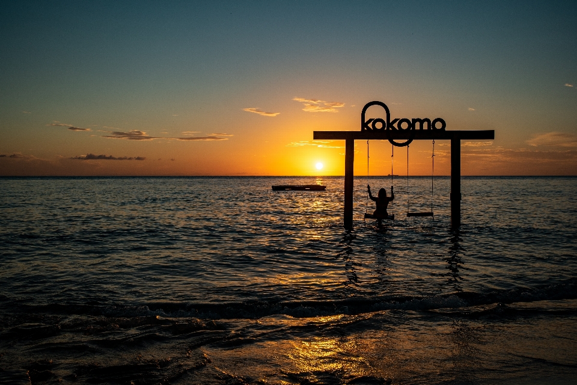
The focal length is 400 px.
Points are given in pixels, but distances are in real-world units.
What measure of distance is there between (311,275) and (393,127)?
913 centimetres

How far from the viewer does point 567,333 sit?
6.17 m

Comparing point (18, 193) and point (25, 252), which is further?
point (18, 193)

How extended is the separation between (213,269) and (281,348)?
19.2 ft

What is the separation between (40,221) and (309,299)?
21627 mm

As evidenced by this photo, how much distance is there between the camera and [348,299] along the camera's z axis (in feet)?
27.3

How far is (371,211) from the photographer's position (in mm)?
31062

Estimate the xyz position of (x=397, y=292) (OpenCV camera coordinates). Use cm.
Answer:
(241, 221, 880)

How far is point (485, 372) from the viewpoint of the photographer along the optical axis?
4.92 metres

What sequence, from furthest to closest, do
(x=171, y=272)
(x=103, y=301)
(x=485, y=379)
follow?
1. (x=171, y=272)
2. (x=103, y=301)
3. (x=485, y=379)

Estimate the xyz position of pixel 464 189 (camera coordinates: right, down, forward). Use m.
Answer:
(34.61, -0.53, 78.44)

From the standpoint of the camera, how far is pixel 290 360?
5.38 metres

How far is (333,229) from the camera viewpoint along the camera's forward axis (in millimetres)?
20875

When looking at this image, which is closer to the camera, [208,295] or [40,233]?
[208,295]

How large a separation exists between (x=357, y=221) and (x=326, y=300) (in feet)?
56.1

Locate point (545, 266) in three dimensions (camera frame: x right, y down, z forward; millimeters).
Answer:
(7305, 2110, 11328)

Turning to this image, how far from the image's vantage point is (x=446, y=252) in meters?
14.1

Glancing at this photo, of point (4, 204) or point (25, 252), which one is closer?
point (25, 252)

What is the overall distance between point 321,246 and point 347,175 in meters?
4.39

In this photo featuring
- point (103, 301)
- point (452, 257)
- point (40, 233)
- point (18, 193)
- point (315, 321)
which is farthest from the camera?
point (18, 193)

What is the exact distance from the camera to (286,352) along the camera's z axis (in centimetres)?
563

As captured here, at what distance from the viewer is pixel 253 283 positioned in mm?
9750

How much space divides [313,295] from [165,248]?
8009mm
